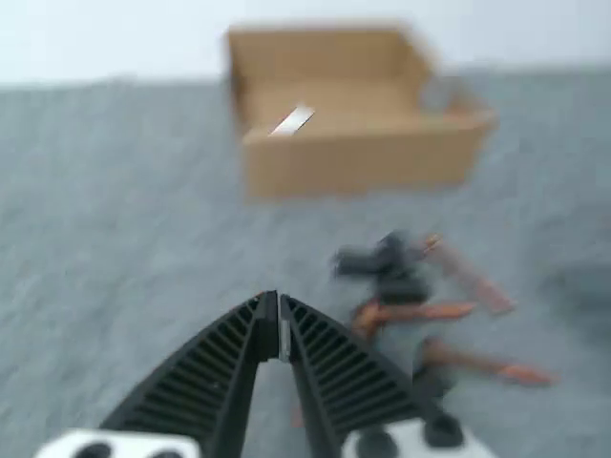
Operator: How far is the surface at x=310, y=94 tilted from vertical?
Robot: 88°.
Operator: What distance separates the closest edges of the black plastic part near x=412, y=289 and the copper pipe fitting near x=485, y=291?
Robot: 35 mm.
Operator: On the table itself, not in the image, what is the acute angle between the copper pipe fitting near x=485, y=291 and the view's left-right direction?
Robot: 53°.
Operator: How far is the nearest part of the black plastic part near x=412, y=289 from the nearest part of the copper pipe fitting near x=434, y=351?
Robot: 27 mm.
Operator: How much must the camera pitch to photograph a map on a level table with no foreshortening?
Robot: 43°.
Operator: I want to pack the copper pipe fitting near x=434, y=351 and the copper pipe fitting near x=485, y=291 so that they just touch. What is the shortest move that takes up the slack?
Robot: 41 mm.
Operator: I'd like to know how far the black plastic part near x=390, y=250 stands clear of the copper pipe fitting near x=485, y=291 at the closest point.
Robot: 23 mm.
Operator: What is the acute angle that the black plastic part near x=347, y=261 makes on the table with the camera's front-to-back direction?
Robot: 89°.
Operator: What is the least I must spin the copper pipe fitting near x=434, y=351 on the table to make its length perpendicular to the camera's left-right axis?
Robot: 78°.
